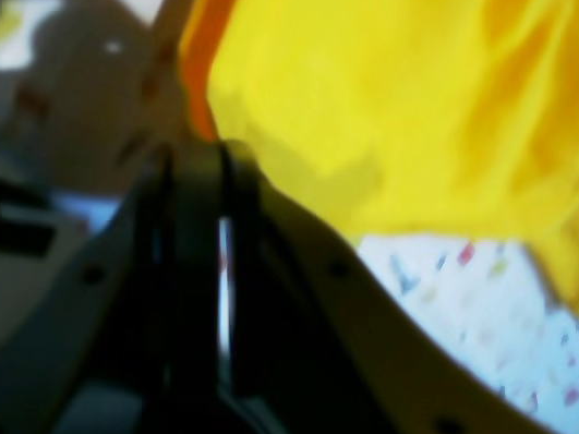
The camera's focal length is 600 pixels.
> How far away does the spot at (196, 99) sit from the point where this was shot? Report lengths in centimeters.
About 16.8 centimeters.
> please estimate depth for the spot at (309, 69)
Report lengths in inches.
About 6.6 inches.
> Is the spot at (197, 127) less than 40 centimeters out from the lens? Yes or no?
Yes.
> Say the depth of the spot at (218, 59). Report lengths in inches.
About 6.4 inches.
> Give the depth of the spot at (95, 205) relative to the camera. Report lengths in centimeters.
About 16.8 centimeters.
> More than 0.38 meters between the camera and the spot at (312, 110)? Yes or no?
No.
